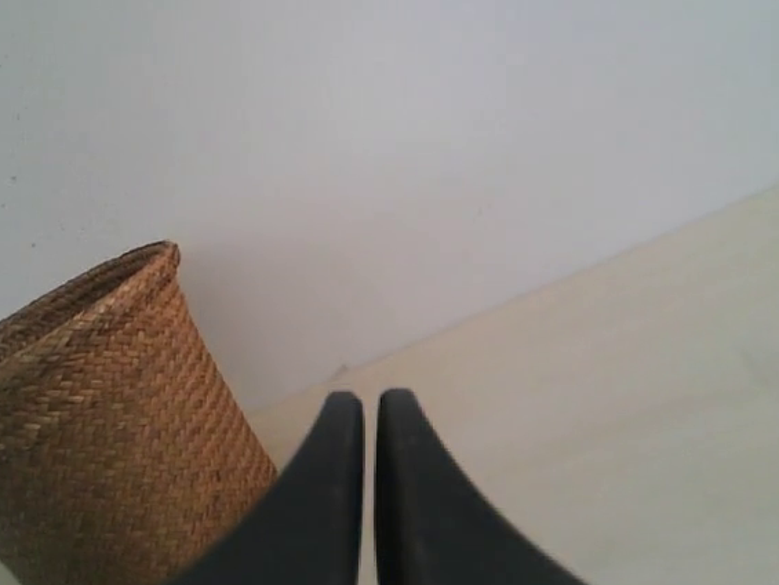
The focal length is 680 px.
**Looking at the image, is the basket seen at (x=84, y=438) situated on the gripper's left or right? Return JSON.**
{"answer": "left"}

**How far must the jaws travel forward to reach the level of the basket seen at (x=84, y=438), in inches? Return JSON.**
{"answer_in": 11.8}

